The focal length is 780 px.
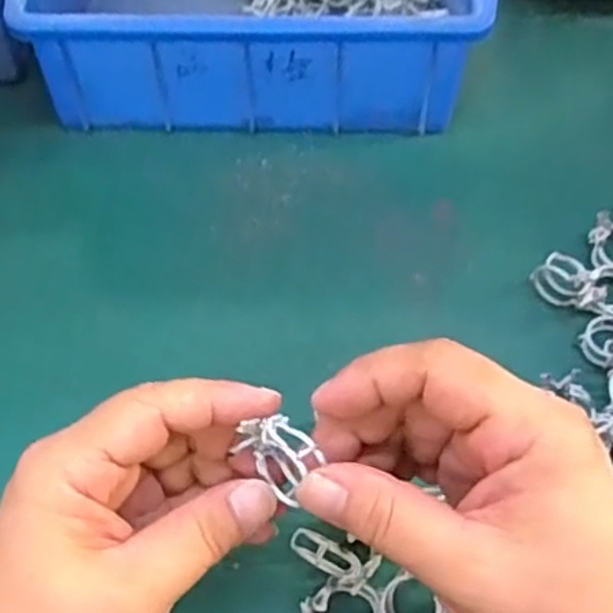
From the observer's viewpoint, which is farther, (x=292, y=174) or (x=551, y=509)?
(x=292, y=174)

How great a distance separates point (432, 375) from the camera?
0.721 feet

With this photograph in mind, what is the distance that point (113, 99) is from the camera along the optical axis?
1.448 feet

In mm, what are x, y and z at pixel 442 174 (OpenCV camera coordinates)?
(72, -68, 437)

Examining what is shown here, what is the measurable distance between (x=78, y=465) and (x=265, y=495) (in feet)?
0.192

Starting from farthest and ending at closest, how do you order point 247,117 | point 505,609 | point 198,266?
point 247,117, point 198,266, point 505,609

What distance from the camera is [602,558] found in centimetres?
20.5

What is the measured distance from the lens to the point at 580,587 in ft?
0.661

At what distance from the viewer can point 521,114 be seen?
464 millimetres

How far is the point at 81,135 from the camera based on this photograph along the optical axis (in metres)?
0.457

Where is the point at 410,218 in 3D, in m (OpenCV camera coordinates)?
(0.054, -0.044, 0.421)

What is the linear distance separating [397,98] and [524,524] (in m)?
0.281

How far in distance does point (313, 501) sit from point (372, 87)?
10.59 inches

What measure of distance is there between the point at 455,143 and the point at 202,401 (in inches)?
10.61

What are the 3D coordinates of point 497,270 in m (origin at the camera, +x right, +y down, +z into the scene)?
(0.094, -0.016, 0.398)

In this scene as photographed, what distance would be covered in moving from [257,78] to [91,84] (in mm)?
89

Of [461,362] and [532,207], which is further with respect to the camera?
[532,207]

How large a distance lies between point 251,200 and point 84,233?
9.0 cm

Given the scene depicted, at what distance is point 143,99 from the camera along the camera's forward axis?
440 mm

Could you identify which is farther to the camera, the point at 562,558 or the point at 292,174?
the point at 292,174

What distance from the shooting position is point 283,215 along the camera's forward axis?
0.423m

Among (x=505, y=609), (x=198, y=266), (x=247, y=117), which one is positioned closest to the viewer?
(x=505, y=609)

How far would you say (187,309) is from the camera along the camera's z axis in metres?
0.389
